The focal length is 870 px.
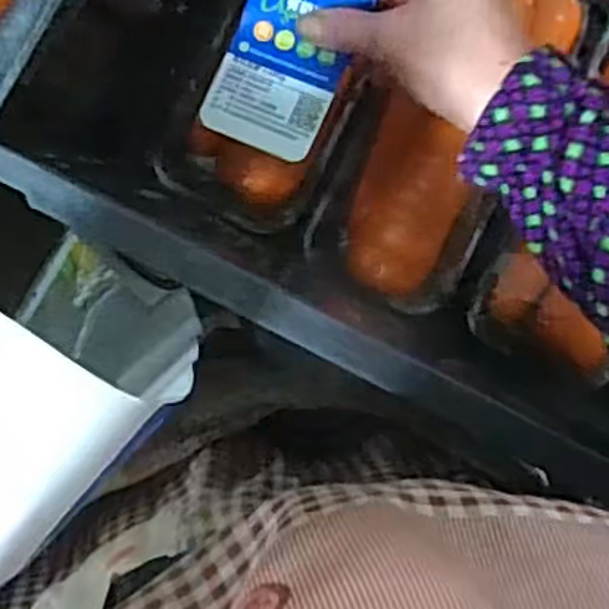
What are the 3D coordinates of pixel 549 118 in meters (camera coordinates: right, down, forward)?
(0.098, -0.075, 0.340)

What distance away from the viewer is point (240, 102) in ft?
1.40

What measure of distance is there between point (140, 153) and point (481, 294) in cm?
21.5

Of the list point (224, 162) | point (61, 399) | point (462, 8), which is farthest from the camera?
point (224, 162)

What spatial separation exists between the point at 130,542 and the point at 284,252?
7.04 inches

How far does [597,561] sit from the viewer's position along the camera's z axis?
24.6cm

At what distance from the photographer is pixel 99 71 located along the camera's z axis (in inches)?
18.35

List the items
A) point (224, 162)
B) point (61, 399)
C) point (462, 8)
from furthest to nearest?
point (224, 162) → point (462, 8) → point (61, 399)

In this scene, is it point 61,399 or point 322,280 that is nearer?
point 61,399

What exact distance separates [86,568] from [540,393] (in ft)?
0.84

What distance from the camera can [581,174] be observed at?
1.115 feet

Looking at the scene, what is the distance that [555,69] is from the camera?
1.146ft

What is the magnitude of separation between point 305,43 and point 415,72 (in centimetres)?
7.2

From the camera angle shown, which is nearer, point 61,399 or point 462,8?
point 61,399

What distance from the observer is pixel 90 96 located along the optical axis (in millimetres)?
468

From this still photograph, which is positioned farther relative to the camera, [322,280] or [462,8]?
[322,280]

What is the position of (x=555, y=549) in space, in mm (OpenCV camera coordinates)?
(69, 67, 249)

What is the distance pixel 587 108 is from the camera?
0.34 m

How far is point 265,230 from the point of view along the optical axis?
507mm

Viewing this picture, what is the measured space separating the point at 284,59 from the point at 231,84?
3.0cm

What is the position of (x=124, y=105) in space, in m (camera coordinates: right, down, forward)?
(-0.102, -0.113, 0.483)

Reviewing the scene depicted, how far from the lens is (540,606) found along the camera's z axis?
0.754 feet

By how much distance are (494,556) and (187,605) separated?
0.09 m
